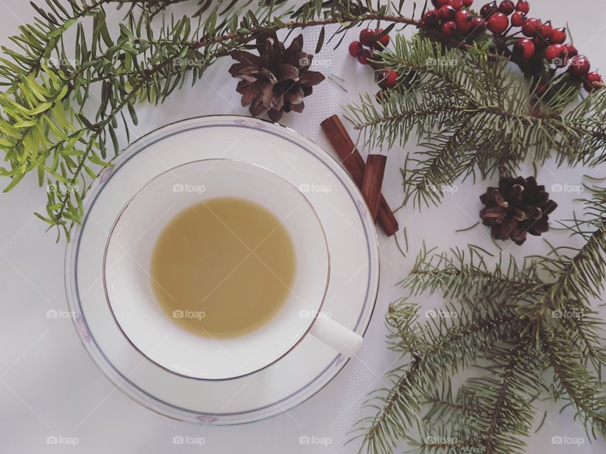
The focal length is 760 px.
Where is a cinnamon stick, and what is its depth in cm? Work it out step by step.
Position in the image: (356, 166)
Edges: (327, 118), (395, 232)
Size in the image = sqrt((395 - 327)**2 + (232 - 118)**2) = 133 px
Real size ~ 6.5 cm
Depth = focal length * real size / size in the image = 760 * 6.5 / 133 = 37.1 cm
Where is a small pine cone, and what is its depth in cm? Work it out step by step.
Position in the image: (274, 76)
Edges: (233, 76), (321, 74)
Size in the image = sqrt((321 - 233)**2 + (76 - 74)**2) = 88 px
Real size ~ 4.1 cm
Depth = focal length * real size / size in the image = 760 * 4.1 / 88 = 35.4 cm
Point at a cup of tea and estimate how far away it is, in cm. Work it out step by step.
Position in the image: (220, 270)
Edges: (108, 234), (360, 337)
Size in the image = sqrt((360 - 108)**2 + (337 - 234)**2) = 272 px
Real size ~ 12.3 cm
Depth = focal length * real size / size in the image = 760 * 12.3 / 272 = 34.4 cm
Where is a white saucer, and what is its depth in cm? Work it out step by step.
Position in the image: (340, 289)
Edges: (133, 398), (312, 143)
Size in the image = sqrt((312 - 133)**2 + (398 - 143)**2) = 312 px
Real size ~ 14.5 cm
Depth = focal length * real size / size in the image = 760 * 14.5 / 312 = 35.3 cm
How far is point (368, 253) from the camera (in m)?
0.354
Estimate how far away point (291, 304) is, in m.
0.345
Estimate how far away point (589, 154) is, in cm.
33.3
